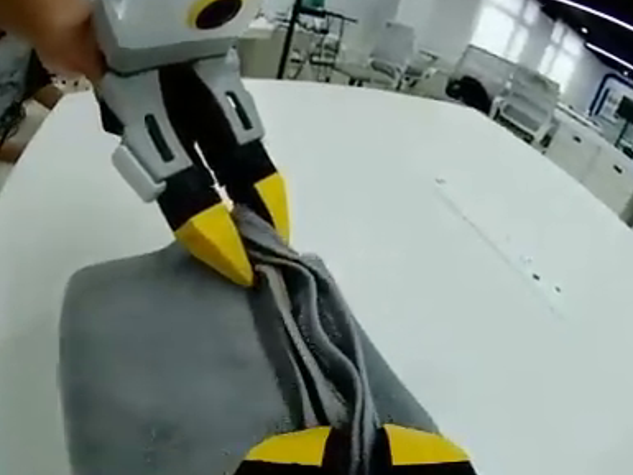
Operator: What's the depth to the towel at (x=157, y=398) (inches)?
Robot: 5.6 in.
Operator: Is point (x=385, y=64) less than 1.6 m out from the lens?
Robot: No.
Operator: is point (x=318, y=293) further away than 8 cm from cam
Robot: Yes.
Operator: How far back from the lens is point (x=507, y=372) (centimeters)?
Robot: 23.3 cm.
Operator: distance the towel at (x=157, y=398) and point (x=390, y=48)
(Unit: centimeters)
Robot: 368.5 cm.
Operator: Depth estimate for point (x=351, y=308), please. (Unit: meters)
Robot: 0.261 m.
